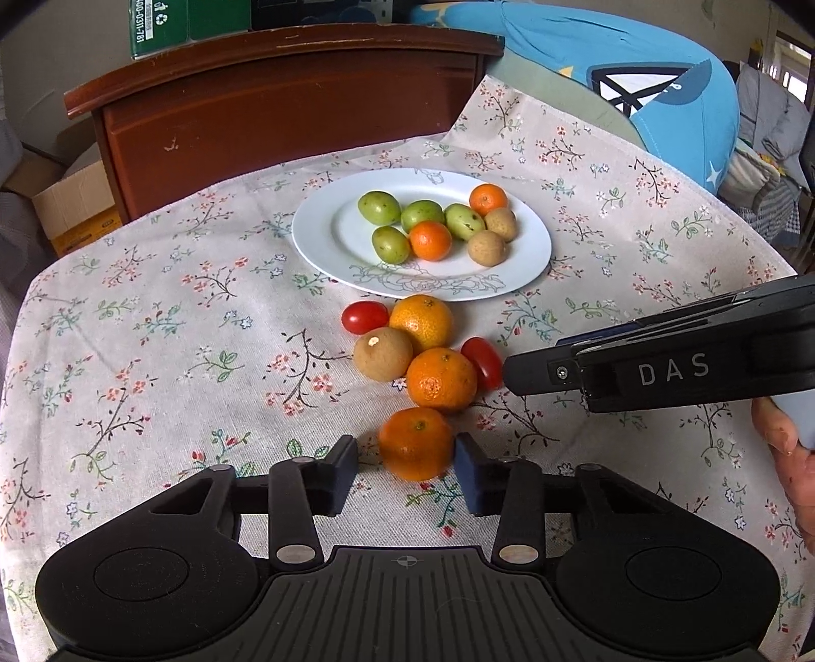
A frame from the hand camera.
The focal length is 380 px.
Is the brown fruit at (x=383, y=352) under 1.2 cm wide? No
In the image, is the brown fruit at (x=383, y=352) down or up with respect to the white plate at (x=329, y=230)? Down
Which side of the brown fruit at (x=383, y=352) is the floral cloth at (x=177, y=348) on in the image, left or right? Left
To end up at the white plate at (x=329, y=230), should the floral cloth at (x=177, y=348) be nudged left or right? Right
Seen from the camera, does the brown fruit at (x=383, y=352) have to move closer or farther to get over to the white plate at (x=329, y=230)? Farther
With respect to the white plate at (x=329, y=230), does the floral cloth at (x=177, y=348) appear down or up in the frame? Down
